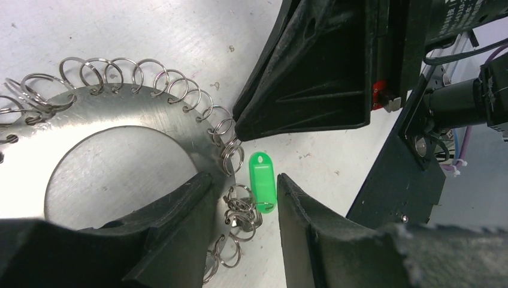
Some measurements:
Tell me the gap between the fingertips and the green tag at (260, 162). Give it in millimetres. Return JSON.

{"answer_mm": 64}

